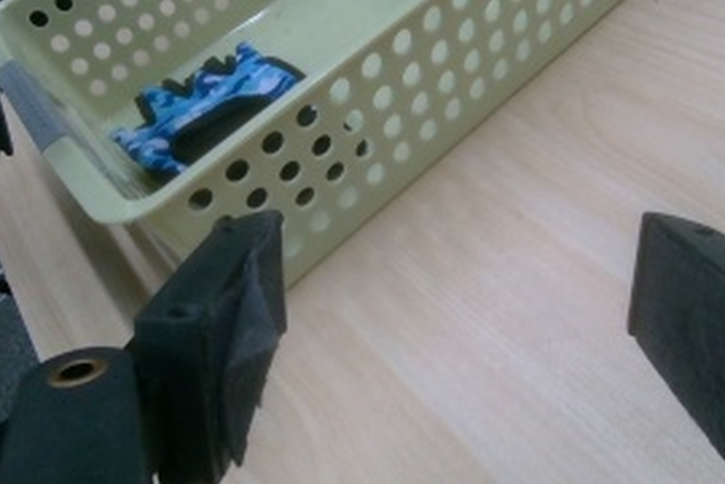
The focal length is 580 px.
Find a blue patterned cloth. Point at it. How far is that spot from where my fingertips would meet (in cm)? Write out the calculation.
Where the fingertips would meet: pixel (450, 254), depth ≈ 11.2 cm
Blue patterned cloth: pixel (240, 82), depth ≈ 30.0 cm
Forward = object depth - fingertip depth = 30.0 - 11.2 = 18.8 cm
Right of the fingertips ≈ -9.3 cm
Down from the fingertips ≈ -7.5 cm
Total distance = sqrt(forward^2 + right^2 + down^2) = sqrt(18.8^2 + (-9.3)^2 + (-7.5)^2) = 22.3 cm
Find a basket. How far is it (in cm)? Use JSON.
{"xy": [406, 49], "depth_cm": 21.3}
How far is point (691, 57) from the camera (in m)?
0.26
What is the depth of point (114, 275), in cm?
27.5
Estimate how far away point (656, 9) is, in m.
0.29
